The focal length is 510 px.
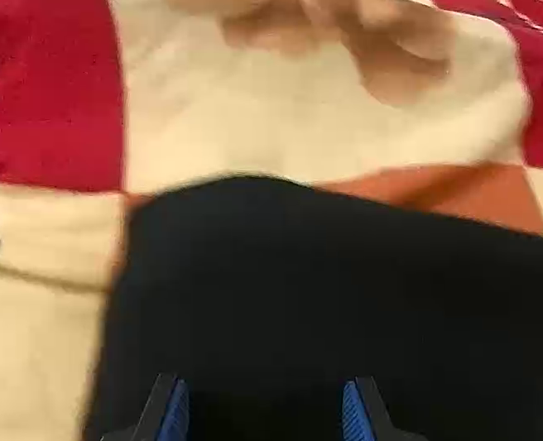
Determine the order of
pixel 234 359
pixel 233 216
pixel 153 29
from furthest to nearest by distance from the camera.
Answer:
pixel 153 29, pixel 233 216, pixel 234 359

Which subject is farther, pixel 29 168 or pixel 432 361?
pixel 29 168

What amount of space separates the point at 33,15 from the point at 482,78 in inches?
10.67

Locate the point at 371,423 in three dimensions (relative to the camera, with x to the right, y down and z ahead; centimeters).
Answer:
(2.0, 4.0, 9.5)

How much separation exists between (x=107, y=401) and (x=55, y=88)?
19.2cm

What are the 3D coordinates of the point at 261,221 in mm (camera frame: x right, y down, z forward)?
(-3, 0, 163)

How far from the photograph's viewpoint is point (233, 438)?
129mm

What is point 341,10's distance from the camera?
0.906ft

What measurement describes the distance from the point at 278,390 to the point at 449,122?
209 millimetres

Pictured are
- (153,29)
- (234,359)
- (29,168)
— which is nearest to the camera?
(234,359)

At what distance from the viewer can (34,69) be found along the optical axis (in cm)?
26.1

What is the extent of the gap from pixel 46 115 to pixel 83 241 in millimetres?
88

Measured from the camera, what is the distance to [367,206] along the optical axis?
172 mm

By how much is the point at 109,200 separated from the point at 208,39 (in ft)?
0.347

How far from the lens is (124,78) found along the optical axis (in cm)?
26.7

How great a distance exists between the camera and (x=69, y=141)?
0.827 ft

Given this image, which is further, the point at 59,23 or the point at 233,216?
the point at 59,23

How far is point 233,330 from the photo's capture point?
0.473ft

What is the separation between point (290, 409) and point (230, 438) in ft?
0.061

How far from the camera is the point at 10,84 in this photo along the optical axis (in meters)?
0.259

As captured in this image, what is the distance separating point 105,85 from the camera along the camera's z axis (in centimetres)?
26.5

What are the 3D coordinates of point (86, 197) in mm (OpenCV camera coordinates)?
(-89, -12, 235)

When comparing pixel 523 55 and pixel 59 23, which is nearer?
pixel 59 23
